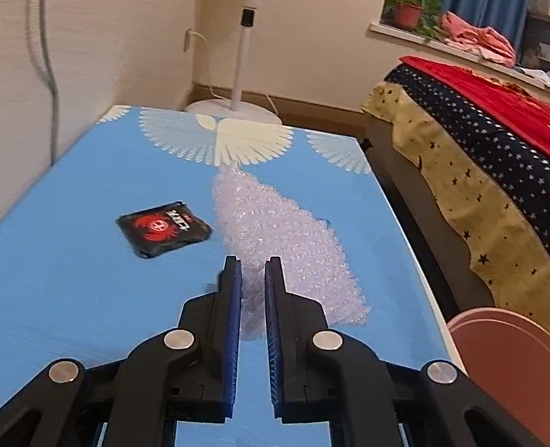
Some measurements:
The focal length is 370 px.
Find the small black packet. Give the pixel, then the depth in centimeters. column 164, row 231, 37.9 cm
